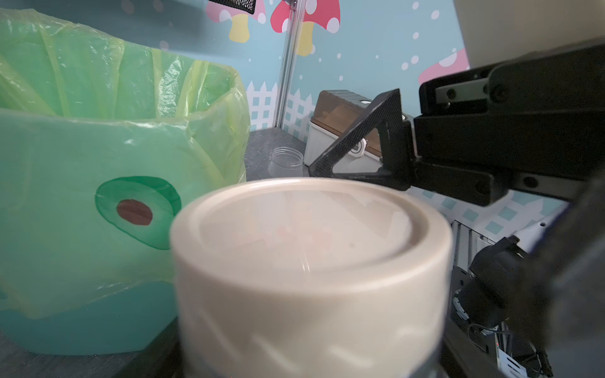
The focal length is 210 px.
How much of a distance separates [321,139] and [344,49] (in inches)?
12.26

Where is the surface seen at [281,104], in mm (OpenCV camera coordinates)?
(-98, -308, 879)

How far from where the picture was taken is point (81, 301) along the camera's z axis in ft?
0.441

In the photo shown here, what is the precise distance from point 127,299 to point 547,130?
286 mm

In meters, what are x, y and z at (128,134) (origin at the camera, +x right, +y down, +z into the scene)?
(-0.085, -0.022, 0.101)

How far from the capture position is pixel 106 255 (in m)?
0.127

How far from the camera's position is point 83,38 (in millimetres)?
220

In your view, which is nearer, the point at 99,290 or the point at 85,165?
the point at 85,165

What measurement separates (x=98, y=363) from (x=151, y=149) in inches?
10.22

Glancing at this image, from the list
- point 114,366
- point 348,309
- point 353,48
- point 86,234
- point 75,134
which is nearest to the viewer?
point 348,309

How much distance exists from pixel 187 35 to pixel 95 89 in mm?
392

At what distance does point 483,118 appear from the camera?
0.366 ft

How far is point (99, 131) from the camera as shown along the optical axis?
0.316 feet

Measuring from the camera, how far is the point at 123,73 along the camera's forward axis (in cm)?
24.2

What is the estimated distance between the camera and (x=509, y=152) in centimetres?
10.9

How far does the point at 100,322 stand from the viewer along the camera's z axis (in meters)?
0.182

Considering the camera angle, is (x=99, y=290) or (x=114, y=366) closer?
(x=99, y=290)
